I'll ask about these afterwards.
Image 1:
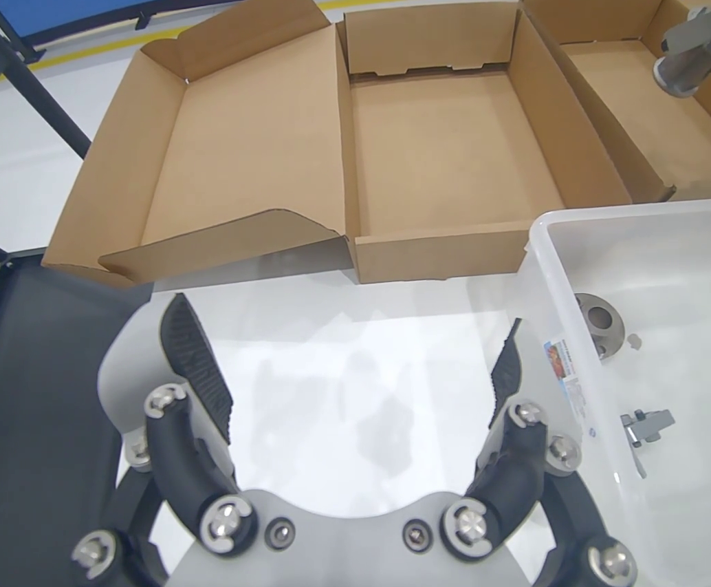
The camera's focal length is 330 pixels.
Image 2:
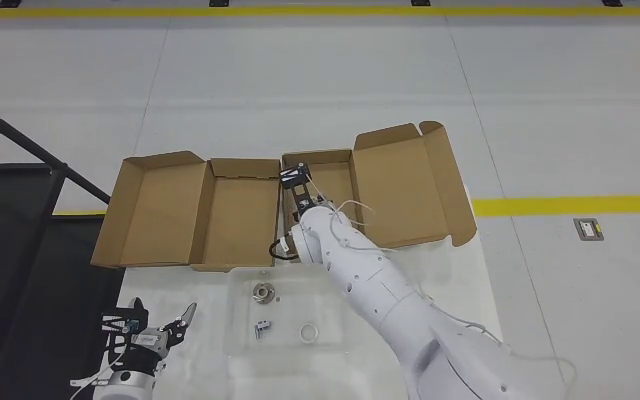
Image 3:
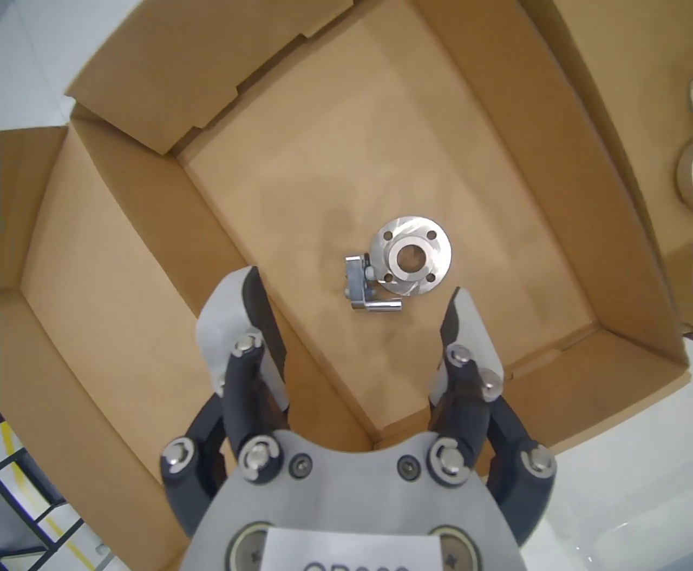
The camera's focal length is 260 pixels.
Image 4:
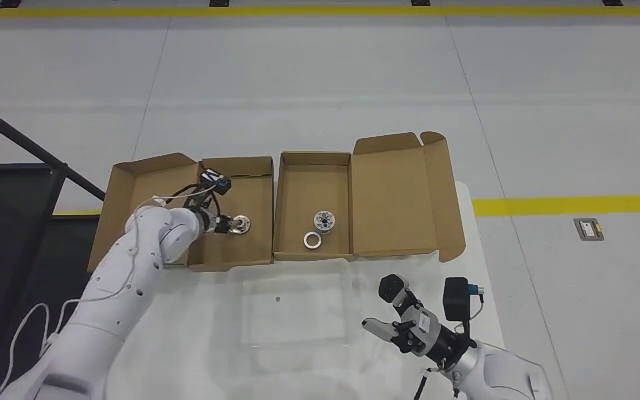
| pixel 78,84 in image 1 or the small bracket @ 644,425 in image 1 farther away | Pixel 78,84 in image 1 |
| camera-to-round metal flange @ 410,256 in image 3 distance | 179 mm |
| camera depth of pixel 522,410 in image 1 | 85 mm |
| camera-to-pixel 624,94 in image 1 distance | 391 mm |
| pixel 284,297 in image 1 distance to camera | 291 mm |
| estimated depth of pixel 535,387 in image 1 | 96 mm |
